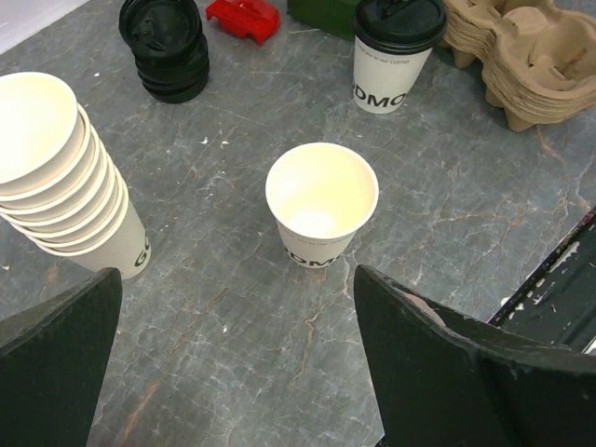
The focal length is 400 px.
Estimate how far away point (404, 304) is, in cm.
10.3
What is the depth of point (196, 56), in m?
0.488
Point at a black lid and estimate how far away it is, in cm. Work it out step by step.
Pixel: (400, 25)
Endpoints: (354, 27), (445, 27)
Span in the image = 445 - 354 = 91 px
Real span ≈ 8.5 cm
Depth = focal length × real span / span in the image = 400 × 8.5 / 91 = 37.4 cm
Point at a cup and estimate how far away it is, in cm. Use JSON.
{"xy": [320, 185], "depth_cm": 34.6}
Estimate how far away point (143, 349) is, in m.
0.392
